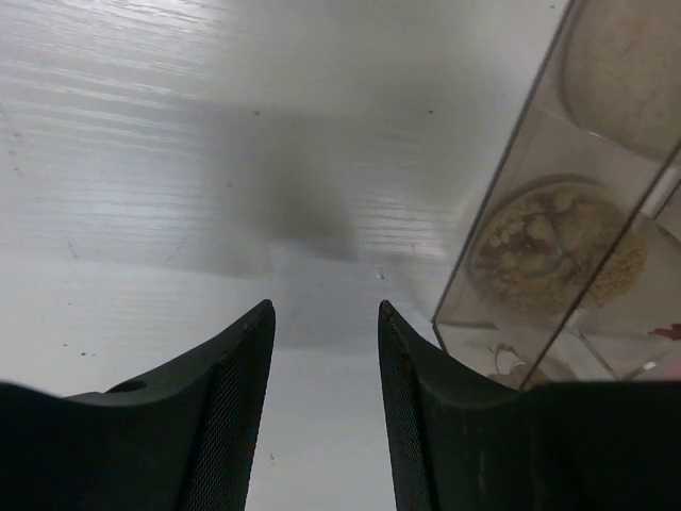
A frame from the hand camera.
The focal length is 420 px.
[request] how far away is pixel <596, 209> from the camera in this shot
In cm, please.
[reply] About 16.3 cm
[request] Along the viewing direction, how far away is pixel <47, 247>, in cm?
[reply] About 13.9 cm
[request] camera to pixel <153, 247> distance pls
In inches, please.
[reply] About 5.7 in
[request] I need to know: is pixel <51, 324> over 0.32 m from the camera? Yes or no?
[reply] No
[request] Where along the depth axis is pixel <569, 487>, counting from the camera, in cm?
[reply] About 3.0 cm
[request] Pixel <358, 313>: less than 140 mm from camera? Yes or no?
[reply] No
